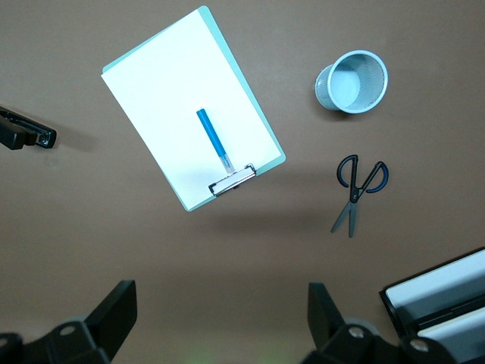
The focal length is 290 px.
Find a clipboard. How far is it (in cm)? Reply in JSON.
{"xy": [167, 83], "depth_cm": 53.2}
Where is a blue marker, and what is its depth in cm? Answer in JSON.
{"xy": [213, 139], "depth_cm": 53.9}
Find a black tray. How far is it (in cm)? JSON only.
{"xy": [439, 304], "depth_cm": 58.2}
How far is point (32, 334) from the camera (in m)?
0.652
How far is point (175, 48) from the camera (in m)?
0.519
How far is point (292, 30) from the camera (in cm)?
50.9
